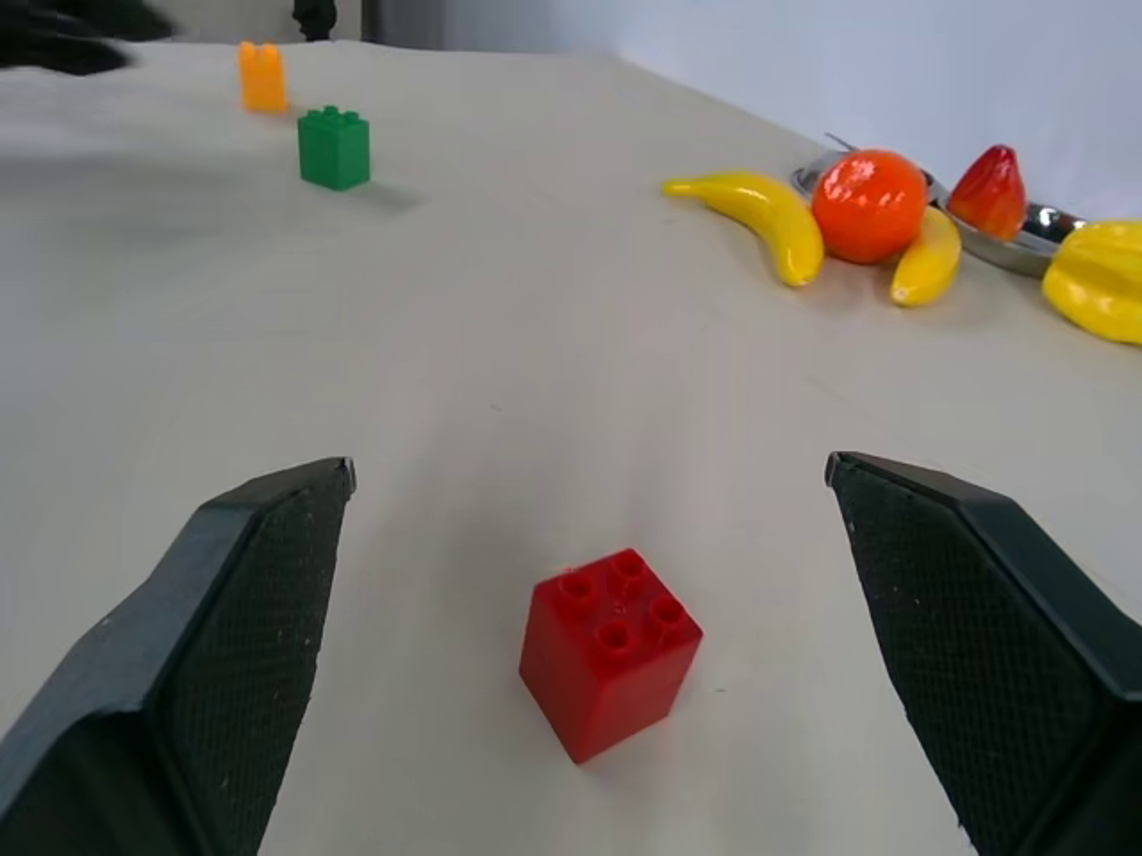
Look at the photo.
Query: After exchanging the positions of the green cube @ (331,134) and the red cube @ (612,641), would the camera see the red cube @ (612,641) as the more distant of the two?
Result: yes
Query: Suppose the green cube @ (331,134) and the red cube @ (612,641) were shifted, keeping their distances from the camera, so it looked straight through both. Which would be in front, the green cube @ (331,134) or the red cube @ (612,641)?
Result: the red cube
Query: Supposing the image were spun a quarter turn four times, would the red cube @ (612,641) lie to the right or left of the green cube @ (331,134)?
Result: right
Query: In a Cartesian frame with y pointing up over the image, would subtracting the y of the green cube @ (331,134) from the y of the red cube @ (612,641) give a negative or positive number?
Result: negative
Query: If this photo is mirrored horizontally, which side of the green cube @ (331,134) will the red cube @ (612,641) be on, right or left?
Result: left
